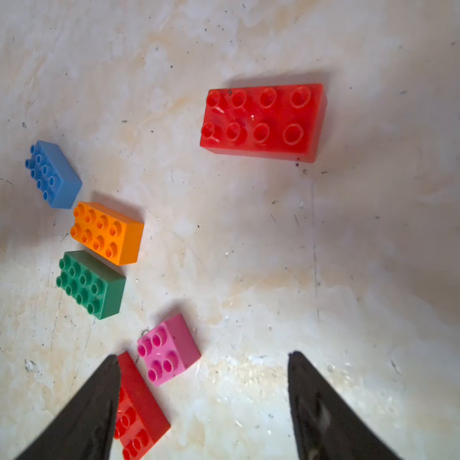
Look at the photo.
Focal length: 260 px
TCP to the pink square along tool axis:
0.056 metres.
the blue brick near (54, 174) side relative to gripper (left/right):
Left.
the pink square left-right offset from the fingertips:
0.020 metres left.
Up/down (gripper camera) from the gripper's centerline to the blue brick near (54, 174):
Up.
the orange brick near (105, 230) from gripper fingertips:
0.143 metres.
